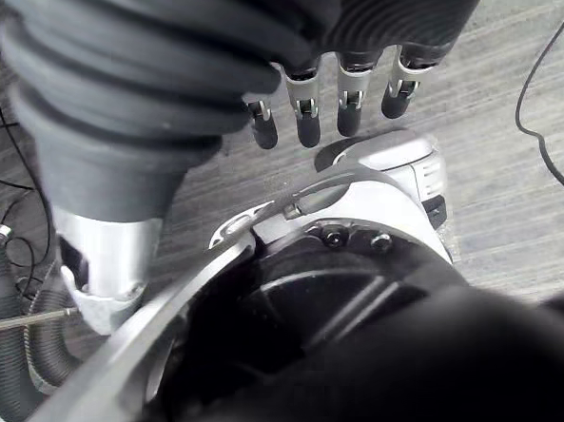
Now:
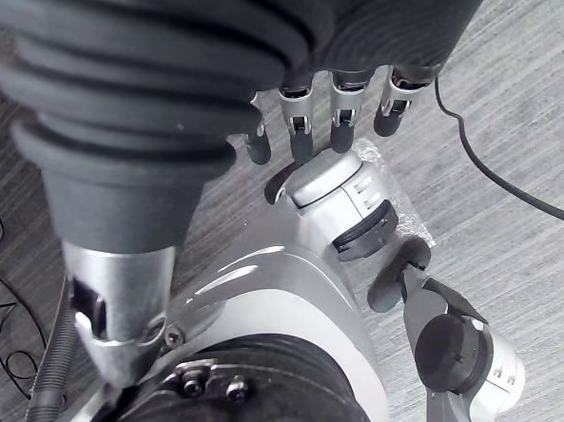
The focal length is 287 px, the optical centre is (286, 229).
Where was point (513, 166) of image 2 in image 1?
[561, 209]
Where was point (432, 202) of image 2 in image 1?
[472, 220]
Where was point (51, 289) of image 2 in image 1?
hidden
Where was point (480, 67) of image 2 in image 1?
out of view
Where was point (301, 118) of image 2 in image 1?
moved
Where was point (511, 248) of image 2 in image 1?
[529, 286]
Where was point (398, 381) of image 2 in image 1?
hidden
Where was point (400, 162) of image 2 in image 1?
[458, 170]
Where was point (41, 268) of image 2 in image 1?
hidden
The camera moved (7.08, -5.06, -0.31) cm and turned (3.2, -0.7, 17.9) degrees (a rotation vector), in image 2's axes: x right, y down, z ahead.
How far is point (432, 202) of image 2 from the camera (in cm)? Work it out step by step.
Match in image 1: (472, 220)
Lens distortion: small
Without the rotation = (472, 220) rotated by (-3.2, 0.7, -17.9) degrees = (467, 178)
Shift in x = 467 - 432 = 35 px
Pixels from centre = 467 - 286 = 181 px
Depth = (focal length * move right - pixels from centre * move ahead) / shift = (287 * 7.08 - 181 * (-0.31)) / 35 = (2031.96 - (-56.11)) / 35 = 2088.07 / 35 = 59.7 cm
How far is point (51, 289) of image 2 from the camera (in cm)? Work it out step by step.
Match in image 1: hidden, so can't triangulate
Depth by eye: about 70.8 cm
